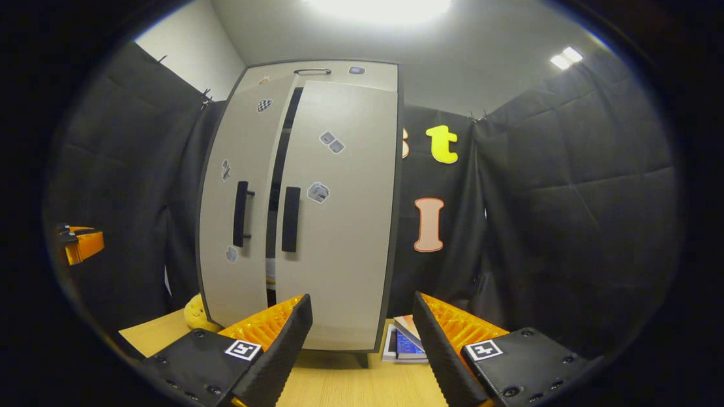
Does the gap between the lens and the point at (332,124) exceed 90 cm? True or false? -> False
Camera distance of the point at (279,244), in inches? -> About 13.8 in
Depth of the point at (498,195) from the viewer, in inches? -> About 33.5 in
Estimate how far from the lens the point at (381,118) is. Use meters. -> About 0.446 m
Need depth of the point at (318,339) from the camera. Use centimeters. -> About 37.5 cm
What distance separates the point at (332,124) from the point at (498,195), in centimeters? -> About 86.0 cm
